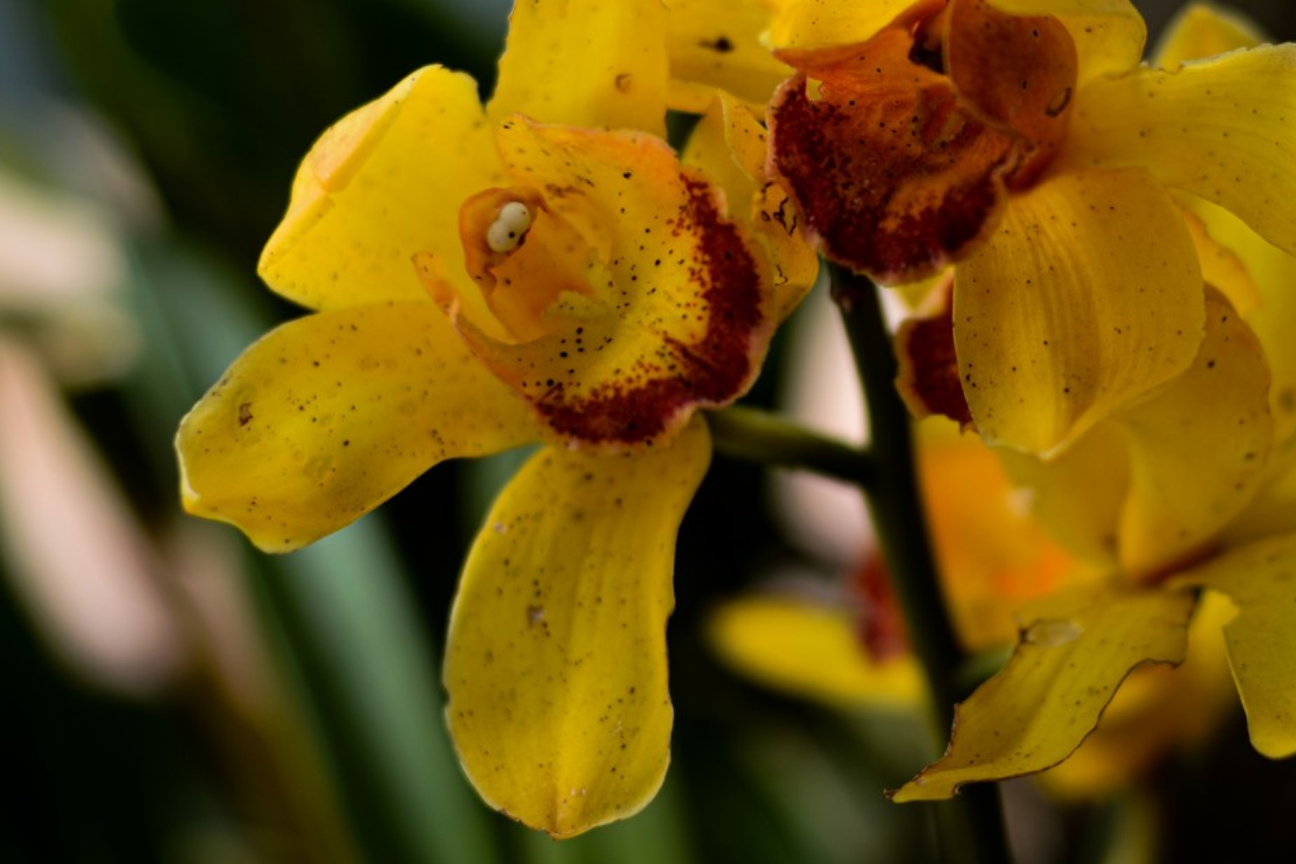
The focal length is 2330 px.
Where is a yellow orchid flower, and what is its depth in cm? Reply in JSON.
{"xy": [513, 356], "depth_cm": 17.7}
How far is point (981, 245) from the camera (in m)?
0.169
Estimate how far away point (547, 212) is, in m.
0.180
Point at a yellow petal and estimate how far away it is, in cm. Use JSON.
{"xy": [573, 636], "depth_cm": 17.8}
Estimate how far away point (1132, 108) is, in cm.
17.6
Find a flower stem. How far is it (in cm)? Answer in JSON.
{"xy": [786, 446], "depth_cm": 18.3}
